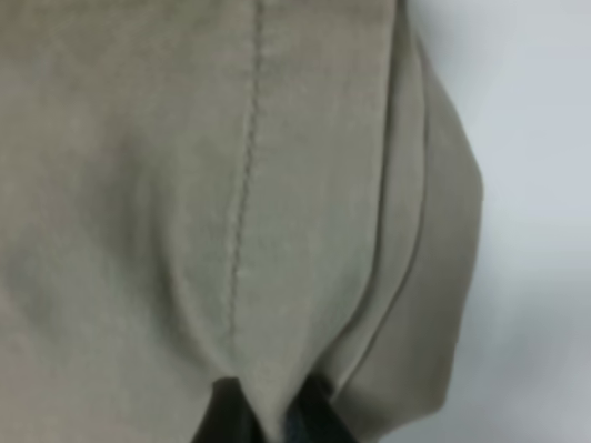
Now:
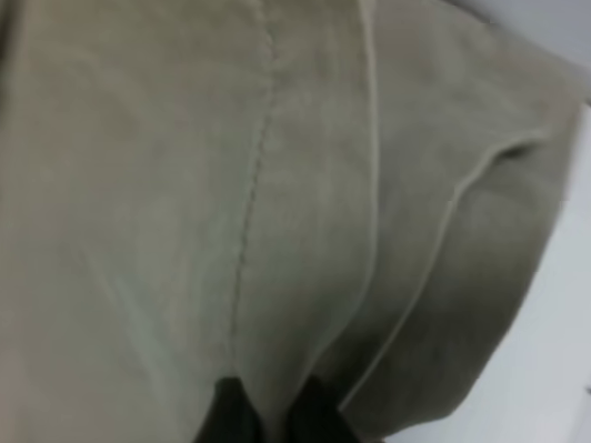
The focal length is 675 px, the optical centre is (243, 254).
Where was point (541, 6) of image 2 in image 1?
out of view
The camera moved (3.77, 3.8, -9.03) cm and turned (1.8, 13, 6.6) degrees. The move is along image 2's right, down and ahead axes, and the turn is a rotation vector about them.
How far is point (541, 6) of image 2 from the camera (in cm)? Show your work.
Match in image 1: out of view, so can't triangulate
Depth ≈ 38.5 cm
